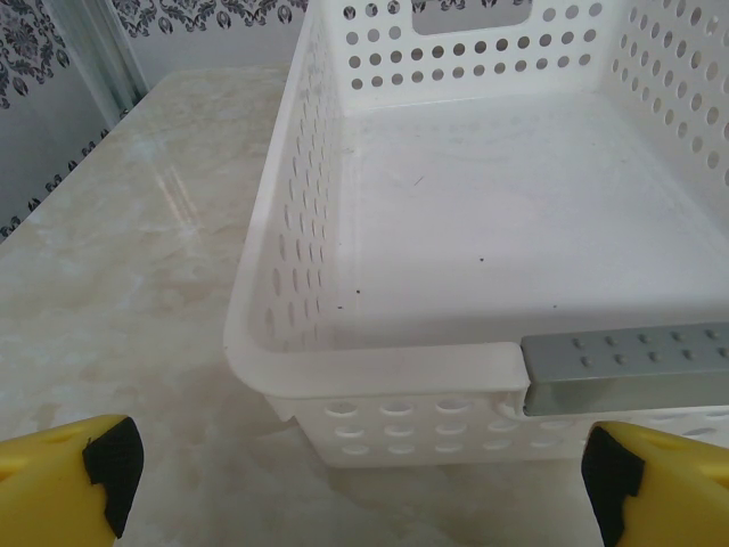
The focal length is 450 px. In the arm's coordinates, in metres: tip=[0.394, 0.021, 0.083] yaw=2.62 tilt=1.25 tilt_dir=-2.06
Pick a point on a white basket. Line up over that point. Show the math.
White basket: pixel (431, 228)
Where the gripper would land: (377, 540)
Gap right in the picture ≈ 0.032 m
Gap up in the picture ≈ 0.147 m
Picture right, in the arm's axes = (cos(yaw), sin(yaw)) = (cos(2.62), sin(2.62)) = (-0.867, 0.498)
Picture up, in the arm's axes = (-sin(yaw), cos(yaw)) = (-0.498, -0.867)
Move = gap right × picture right + gap up × picture up = 0.032 × (-0.867, 0.498) + 0.147 × (-0.498, -0.867) = (-0.101, -0.112) m
Target = tip + move = (0.394, 0.021) + (-0.101, -0.112) = (0.293, -0.091) m
Distance to move = √((-0.101)² + (-0.112)²) = 0.151 m
Lined up to begin with (within 0.02 m)? 0.151 ≥ 0.02, so no
